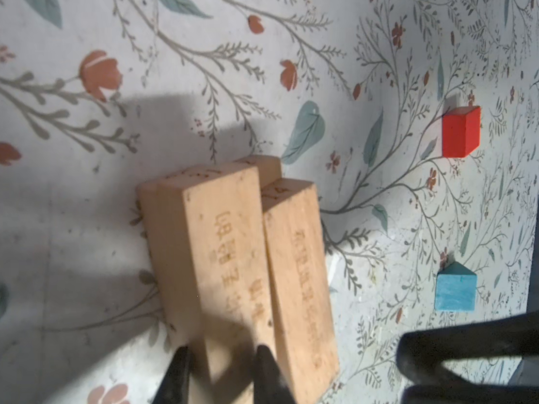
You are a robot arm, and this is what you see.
left or right: which way should the red block seen at (461, 121) move to be centred horizontally in the shot? Answer: left
To get the red block seen at (461, 121) to the teal cube seen at (454, 296), which way does it have to go in the frame: down or up? Answer: down
Is the red block seen at (461, 121) narrow enough to fit between the fingers when they open to 2.6 in? Answer: yes
